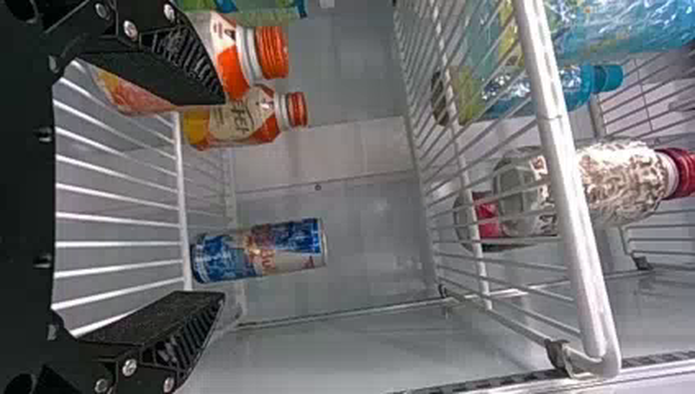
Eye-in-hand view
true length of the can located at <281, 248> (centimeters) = 13
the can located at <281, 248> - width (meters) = 0.05
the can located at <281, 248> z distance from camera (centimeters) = 34
